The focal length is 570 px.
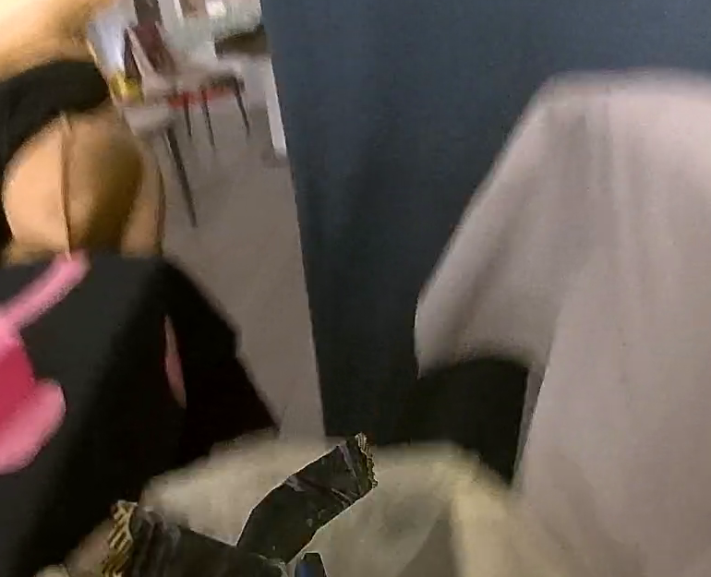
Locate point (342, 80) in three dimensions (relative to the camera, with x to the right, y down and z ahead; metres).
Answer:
(-0.003, -0.132, 0.344)

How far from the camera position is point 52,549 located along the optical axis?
0.719ft

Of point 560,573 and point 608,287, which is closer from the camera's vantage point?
point 560,573

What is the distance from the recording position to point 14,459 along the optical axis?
25.5 centimetres

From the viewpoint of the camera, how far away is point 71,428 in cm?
28.1

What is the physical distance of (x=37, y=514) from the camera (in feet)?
0.738

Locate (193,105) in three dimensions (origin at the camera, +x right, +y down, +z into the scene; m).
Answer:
(-1.028, -1.289, 3.670)

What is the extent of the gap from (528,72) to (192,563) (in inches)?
13.09

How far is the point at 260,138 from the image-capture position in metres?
3.352

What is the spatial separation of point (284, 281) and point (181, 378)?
127.1 cm

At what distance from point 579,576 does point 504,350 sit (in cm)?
22.6

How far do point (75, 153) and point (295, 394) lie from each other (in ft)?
2.629

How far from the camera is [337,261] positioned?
0.403 meters

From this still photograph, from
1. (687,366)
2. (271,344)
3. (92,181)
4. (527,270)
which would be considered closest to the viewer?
(687,366)

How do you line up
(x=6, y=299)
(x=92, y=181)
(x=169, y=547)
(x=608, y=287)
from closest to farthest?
(x=169, y=547)
(x=608, y=287)
(x=6, y=299)
(x=92, y=181)

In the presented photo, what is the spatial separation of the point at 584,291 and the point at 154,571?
0.655 feet

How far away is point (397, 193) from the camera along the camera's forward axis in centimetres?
37.6

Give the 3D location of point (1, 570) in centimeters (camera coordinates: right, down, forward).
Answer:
(-15.4, 11.9, 19.2)

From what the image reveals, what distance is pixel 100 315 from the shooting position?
39.6cm

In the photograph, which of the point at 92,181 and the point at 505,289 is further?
the point at 92,181

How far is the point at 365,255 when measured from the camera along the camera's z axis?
399 mm

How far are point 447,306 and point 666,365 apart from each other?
0.805 feet

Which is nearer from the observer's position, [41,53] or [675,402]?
[675,402]
